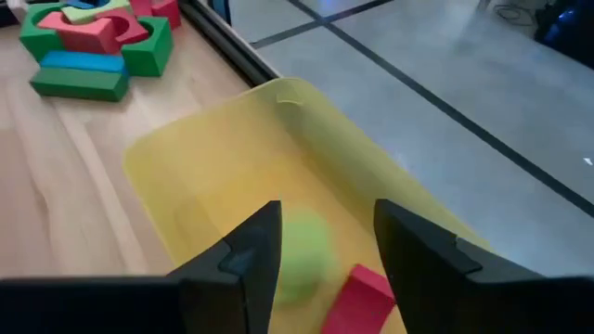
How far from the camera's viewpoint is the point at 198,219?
0.21 m

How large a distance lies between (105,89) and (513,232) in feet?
4.40

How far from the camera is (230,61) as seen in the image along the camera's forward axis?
1.035 ft

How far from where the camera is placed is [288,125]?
0.23 metres

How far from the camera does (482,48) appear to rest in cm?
181.7

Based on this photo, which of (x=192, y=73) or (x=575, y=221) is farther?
(x=575, y=221)

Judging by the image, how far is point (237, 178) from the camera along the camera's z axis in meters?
0.23

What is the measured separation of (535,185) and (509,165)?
0.397 ft

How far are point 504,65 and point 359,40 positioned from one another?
852 mm

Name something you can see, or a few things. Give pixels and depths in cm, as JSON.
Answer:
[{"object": "red block", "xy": [362, 292], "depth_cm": 16.3}, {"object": "green block", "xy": [306, 255], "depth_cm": 19.3}]

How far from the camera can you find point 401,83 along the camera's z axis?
5.174ft

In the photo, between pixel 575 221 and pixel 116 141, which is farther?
pixel 575 221

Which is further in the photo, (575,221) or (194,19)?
(575,221)

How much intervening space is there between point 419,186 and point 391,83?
154.5cm

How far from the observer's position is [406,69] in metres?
1.65

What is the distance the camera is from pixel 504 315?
1.87 inches

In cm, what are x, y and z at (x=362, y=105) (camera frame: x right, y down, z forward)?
(32.7, -30.1, 146.4)

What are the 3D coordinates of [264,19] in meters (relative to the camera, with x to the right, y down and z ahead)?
(-0.193, -0.931, 1.876)
